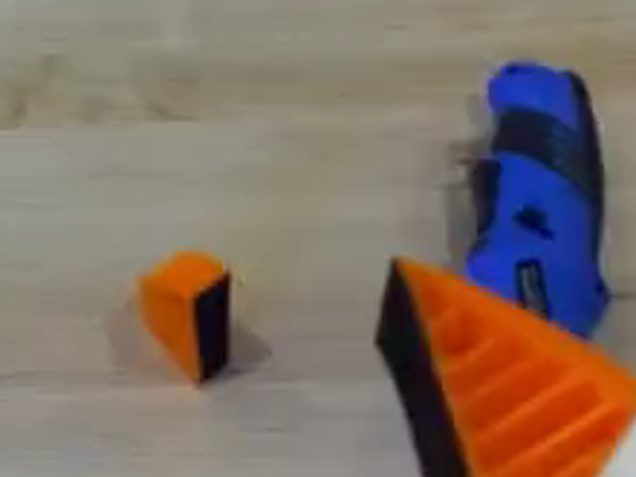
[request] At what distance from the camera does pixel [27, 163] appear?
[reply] 0.503m
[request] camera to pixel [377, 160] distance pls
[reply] 0.516m
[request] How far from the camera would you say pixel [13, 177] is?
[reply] 0.498m
